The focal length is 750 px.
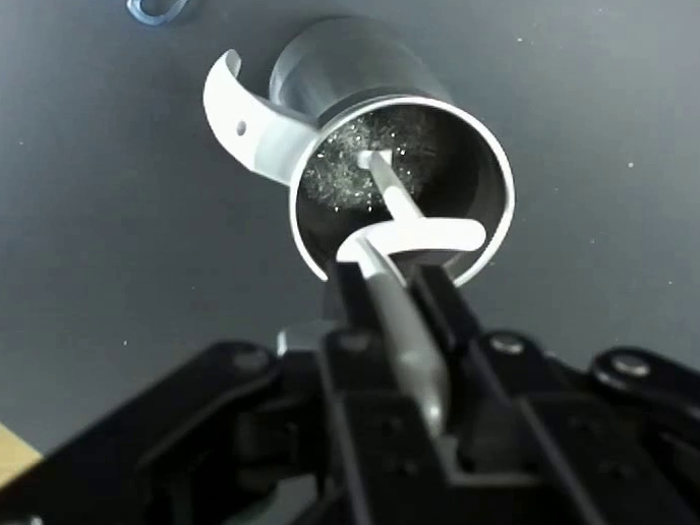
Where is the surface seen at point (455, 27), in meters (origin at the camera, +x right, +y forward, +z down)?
(0.068, 0.496, -0.154)

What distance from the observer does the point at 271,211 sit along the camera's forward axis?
0.53m

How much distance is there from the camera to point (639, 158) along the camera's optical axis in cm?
54.8

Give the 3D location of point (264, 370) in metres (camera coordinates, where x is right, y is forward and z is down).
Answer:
(-0.014, 0.118, 0.017)

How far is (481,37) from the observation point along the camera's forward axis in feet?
1.64

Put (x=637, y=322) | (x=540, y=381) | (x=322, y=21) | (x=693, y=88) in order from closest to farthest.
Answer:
(x=540, y=381), (x=322, y=21), (x=693, y=88), (x=637, y=322)

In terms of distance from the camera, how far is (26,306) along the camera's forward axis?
54.0 cm

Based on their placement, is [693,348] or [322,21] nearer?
[322,21]

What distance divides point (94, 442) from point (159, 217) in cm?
44.3

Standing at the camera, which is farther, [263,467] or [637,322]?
[637,322]

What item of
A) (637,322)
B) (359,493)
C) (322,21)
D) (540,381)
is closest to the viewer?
(359,493)

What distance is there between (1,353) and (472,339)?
511 mm

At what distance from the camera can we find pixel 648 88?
52.8 cm

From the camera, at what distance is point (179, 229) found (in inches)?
20.85

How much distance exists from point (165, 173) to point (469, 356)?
414 millimetres

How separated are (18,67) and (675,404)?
1.532ft

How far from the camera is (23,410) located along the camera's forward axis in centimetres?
57.7

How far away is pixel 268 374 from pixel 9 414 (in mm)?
537

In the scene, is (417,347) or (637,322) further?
(637,322)

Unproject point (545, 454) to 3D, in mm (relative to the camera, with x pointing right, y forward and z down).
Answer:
(24, 99, 24)

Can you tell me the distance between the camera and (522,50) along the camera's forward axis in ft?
1.66

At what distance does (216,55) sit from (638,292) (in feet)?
1.17

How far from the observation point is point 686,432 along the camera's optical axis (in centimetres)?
11.8
